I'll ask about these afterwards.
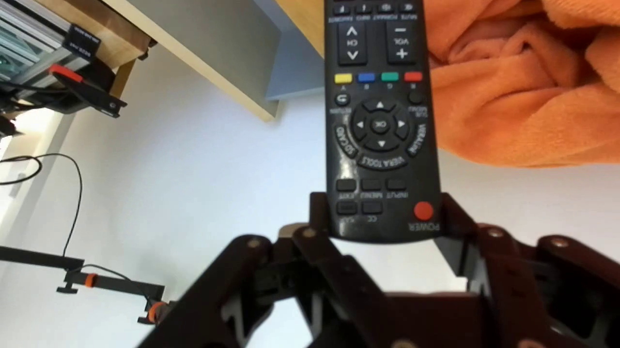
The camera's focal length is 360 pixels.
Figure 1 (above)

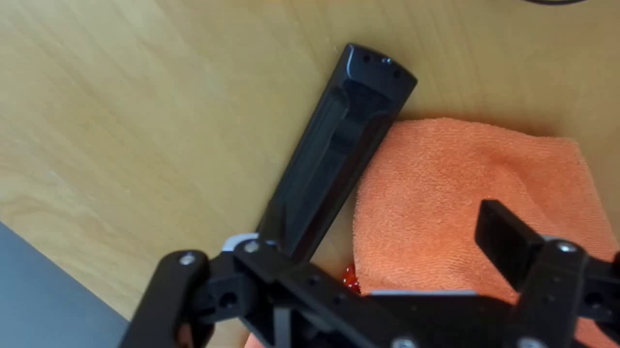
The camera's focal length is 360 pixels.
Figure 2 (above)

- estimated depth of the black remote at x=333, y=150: 9.1 inches.
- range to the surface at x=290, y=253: 10.7 inches.
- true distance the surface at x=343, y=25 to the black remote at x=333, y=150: 3.0 inches.
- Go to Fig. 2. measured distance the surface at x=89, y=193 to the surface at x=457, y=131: 10.3 inches.
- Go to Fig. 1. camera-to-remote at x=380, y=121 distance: 6.0 inches.
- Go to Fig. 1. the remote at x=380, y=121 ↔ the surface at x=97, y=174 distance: 39.2 inches.
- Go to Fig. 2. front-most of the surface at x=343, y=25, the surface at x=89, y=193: The surface at x=343, y=25.
